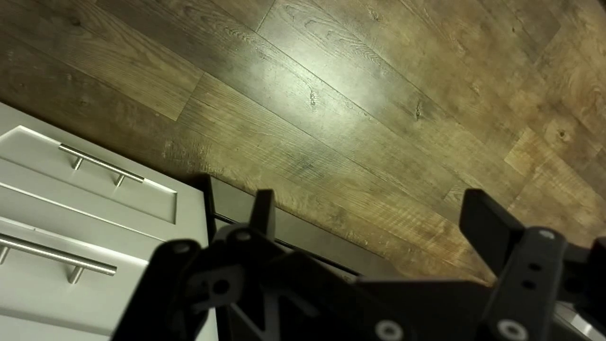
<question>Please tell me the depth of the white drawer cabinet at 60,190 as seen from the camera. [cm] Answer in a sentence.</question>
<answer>That's 54.4 cm.</answer>
